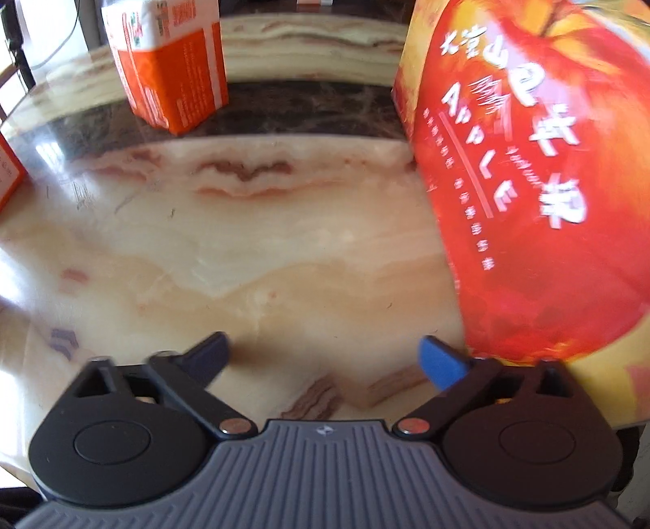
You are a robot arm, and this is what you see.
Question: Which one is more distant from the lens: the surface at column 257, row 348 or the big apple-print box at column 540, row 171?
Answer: The surface at column 257, row 348

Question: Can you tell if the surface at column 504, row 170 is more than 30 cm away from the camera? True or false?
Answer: False

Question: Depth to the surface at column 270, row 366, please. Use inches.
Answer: 6.2 in

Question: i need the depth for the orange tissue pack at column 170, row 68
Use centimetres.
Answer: 18.2 cm

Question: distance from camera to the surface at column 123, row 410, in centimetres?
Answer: 5.3 cm

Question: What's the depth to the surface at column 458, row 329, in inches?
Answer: 6.9 in

